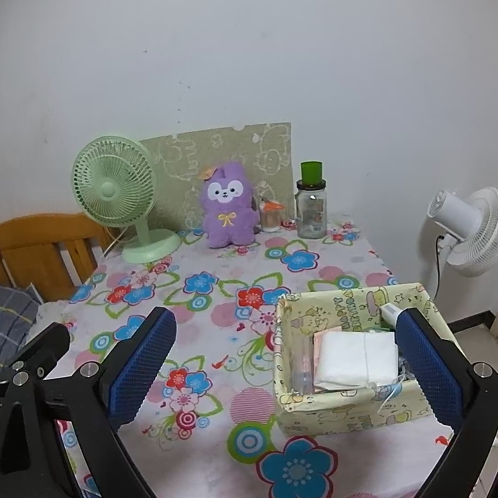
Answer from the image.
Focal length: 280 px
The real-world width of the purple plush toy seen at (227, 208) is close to 14 cm.
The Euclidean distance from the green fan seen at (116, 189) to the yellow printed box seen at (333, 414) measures 57 cm.
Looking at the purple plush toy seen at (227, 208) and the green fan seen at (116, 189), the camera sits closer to the green fan.
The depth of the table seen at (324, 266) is 59 cm.
